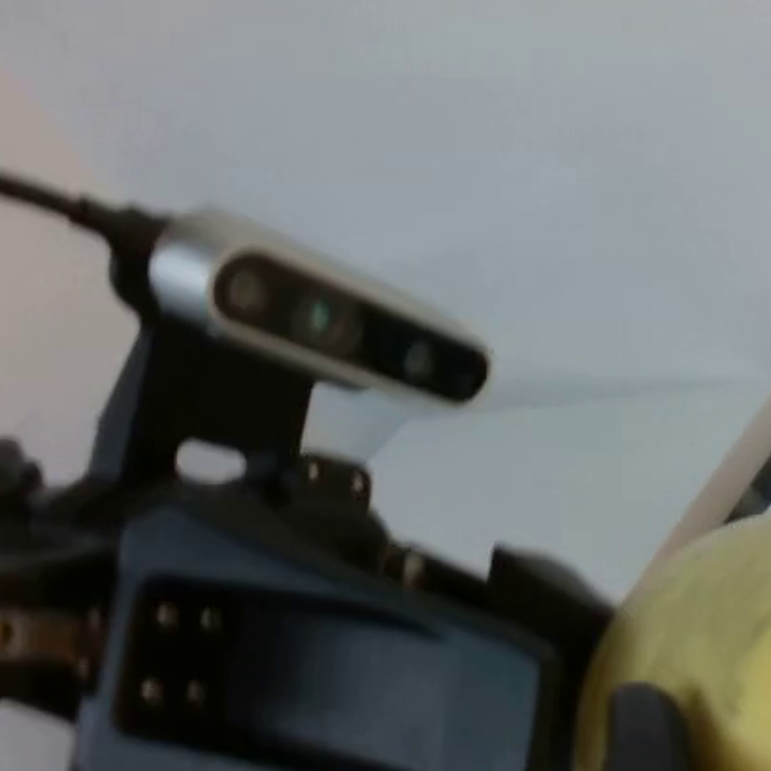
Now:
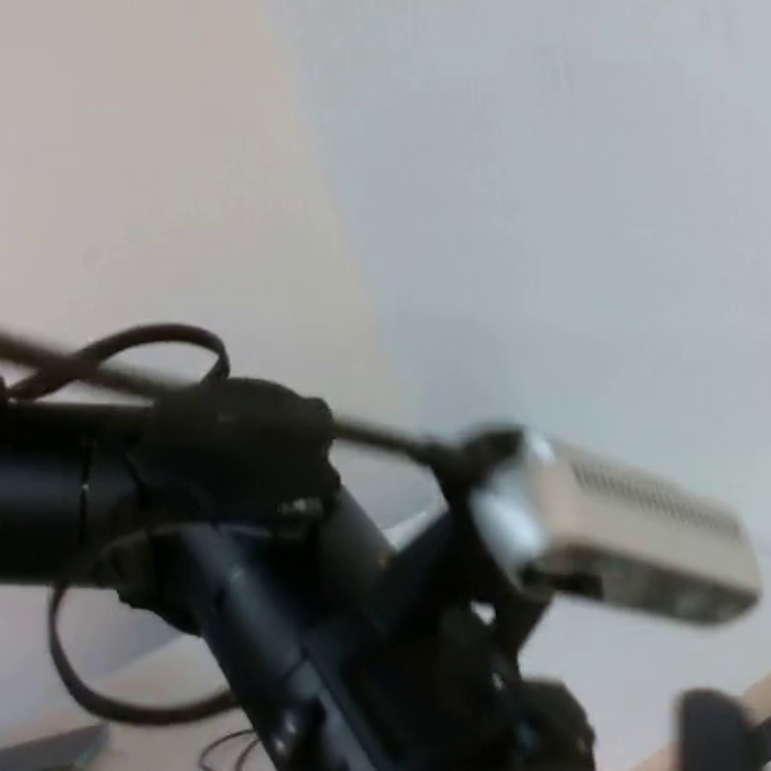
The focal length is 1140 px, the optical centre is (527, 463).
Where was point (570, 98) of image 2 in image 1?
[310, 18]
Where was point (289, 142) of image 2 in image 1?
[77, 173]
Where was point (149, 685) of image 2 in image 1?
hidden
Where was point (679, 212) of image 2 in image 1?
[454, 87]
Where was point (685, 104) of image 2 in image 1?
out of view
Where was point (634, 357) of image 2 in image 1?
[476, 248]
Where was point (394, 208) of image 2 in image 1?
[202, 197]
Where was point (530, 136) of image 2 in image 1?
[291, 71]
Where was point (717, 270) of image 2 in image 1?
[511, 130]
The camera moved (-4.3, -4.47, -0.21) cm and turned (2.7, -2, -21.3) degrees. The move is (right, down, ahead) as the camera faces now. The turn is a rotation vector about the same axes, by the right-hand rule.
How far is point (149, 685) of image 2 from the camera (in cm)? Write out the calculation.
In image 1: hidden, so can't triangulate
Estimated depth ≈ 118.8 cm
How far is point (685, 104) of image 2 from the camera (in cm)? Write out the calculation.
In image 1: out of view, so can't triangulate
Estimated depth ≈ 82.3 cm
